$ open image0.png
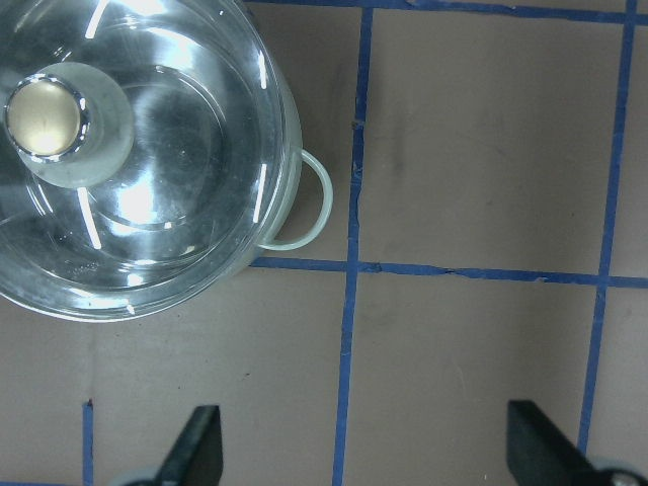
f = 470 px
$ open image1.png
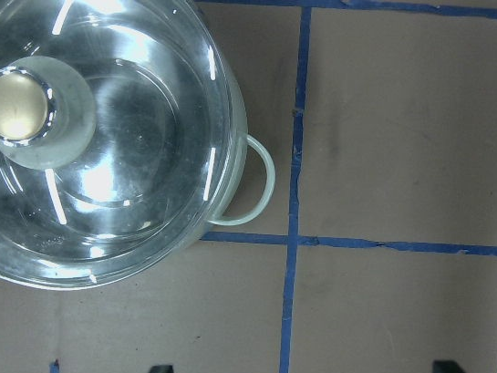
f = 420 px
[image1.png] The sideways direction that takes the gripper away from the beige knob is right.
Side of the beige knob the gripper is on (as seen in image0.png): right
